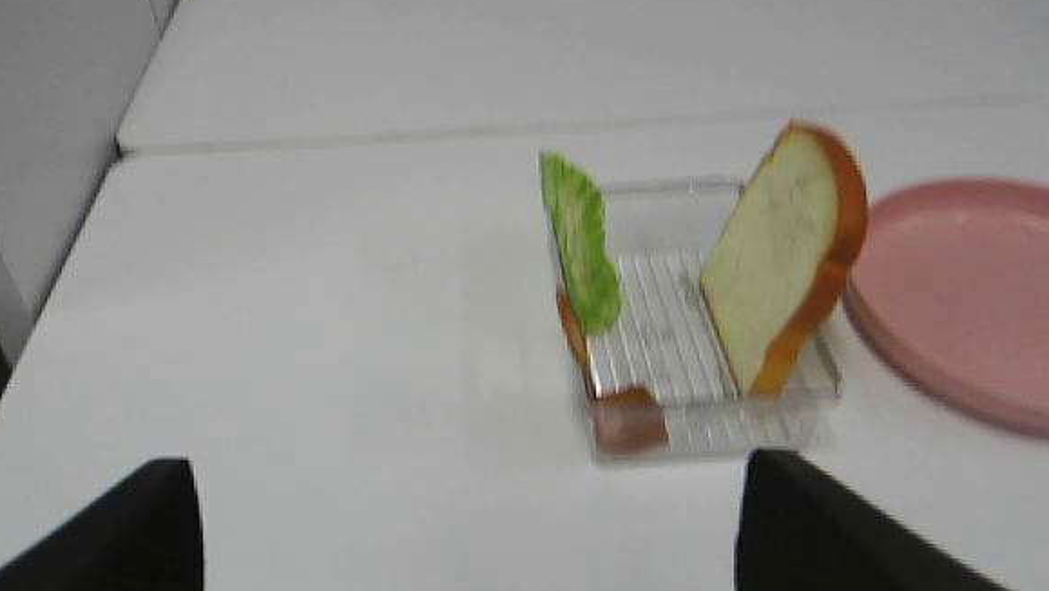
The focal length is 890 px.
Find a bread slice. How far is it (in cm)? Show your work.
Pixel: (785, 252)
Endpoints: (728, 360), (845, 145)
Size in the image = √((845 - 728)² + (360 - 145)²) = 245 px
True size ≈ 14.0 cm
Depth = focal length · true size / size in the image = 890 · 14.0 / 245 = 50.9 cm
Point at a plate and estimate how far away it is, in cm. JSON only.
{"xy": [950, 276], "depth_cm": 58.3}
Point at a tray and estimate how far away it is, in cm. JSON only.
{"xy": [636, 374], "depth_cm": 53.6}
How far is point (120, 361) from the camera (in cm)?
56.0
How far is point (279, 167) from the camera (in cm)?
71.8
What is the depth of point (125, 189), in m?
0.702
